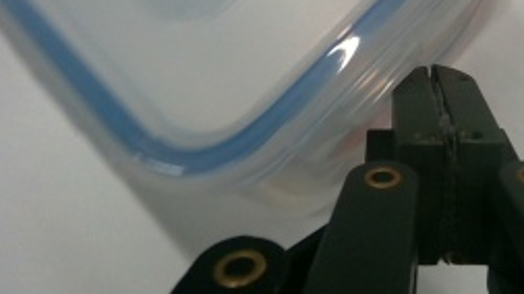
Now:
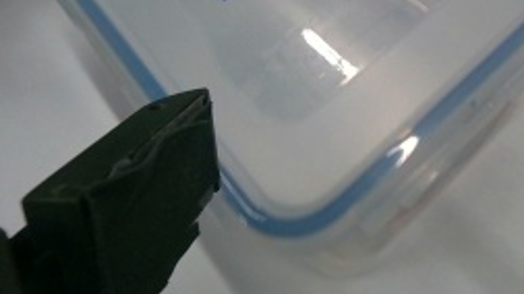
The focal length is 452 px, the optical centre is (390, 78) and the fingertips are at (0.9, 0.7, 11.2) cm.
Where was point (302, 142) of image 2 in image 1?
[212, 50]
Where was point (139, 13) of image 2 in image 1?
out of view
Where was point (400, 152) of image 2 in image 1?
[342, 51]
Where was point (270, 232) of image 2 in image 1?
[173, 168]
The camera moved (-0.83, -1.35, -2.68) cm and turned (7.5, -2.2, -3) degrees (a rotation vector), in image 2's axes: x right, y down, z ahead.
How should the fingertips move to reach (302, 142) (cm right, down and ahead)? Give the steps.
In image 1: (212, 50)
Lens distortion: small
With the camera's turn undone = (212, 50) rotated by (-7.5, 2.2, 3) degrees = (232, 101)
Parallax in x = 232 - 302 = -70 px
Pixels from centre = 232 - 390 = -158 px
Depth = (focal length · move right - pixels from centre · move ahead) / parallax = (452 · (-0.83) - (-158) · (-2.68)) / (-70) = (-375.16 - 423.44) / (-70) = -798.6 / (-70) = 11.4 cm
Right of the camera = (x - centre x) · depth / focal length = (302 - 390) · 11.4 / 452 = -2.2 cm
Down from the camera = (y - centre y) · depth / focal length = (142 - 78) · 11.4 / 452 = 1.6 cm
From the fingertips = (right, down, depth) - fingertips = (-2.2, 1.6, 11.4) - (0.9, 0.7, 11.2) = (-3.1, 0.9, 0.2) cm
Between the fingers? maybe
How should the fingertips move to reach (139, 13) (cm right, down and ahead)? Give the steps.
In image 1: out of view, so can't triangulate
Depth by eye ≈ 14.7 cm
Right of the camera = (x - centre x) · depth / focal length = (139 - 390) · 14.7 / 452 = -8.2 cm
Down from the camera = (y - centre y) · depth / focal length = (13 - 78) · 14.7 / 452 = -2.1 cm
From the fingertips = (right, down, depth) - fingertips = (-8.2, -2.1, 14.7) - (0.9, 0.7, 11.2) = (-9.1, -2.8, 3.5) cm
Between the fingers? no
